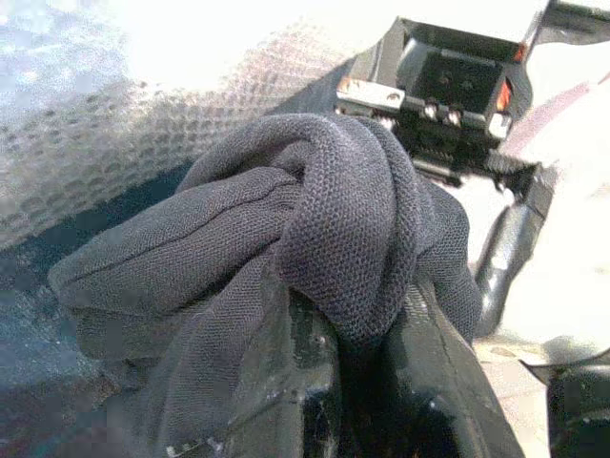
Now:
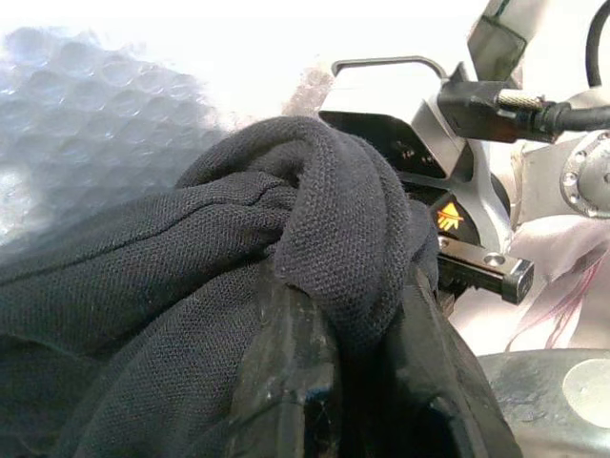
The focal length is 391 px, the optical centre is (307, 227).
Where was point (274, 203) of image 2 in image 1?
moved
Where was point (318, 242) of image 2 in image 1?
moved
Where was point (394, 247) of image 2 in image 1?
on the gripper
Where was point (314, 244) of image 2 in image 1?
moved
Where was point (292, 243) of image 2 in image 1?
on the gripper
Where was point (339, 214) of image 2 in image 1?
moved
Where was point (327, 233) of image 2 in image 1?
moved
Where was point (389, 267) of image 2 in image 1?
on the gripper
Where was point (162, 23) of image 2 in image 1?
out of view
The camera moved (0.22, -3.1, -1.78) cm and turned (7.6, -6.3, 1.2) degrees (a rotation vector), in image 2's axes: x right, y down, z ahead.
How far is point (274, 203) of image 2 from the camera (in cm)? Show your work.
Same point in image 1: it moved, so can't triangulate
Estimated depth: about 9.3 cm
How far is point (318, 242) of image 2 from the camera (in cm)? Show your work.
Same point in image 1: it moved, so can't triangulate
Estimated depth: about 6.4 cm
